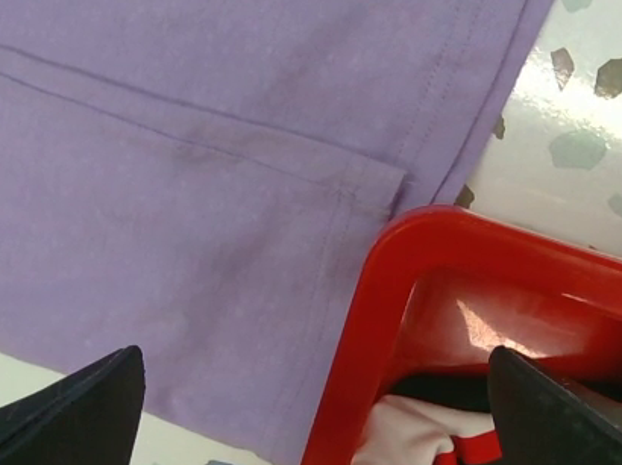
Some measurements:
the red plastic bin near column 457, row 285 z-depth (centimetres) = 22.7
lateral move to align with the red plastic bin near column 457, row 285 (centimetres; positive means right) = 5.3
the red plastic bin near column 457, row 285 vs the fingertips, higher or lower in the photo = higher
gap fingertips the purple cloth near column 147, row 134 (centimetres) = 13.0
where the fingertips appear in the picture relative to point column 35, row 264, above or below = below
